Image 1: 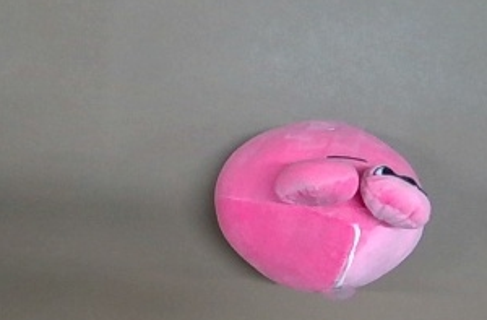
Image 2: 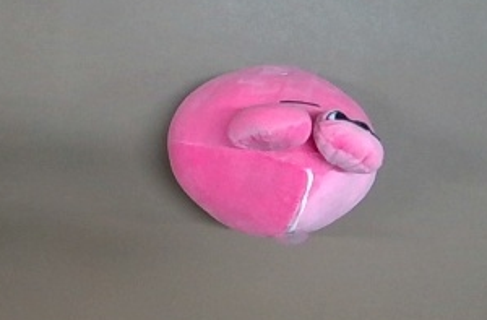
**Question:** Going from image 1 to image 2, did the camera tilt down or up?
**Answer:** Down.

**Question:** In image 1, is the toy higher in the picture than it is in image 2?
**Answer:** No.

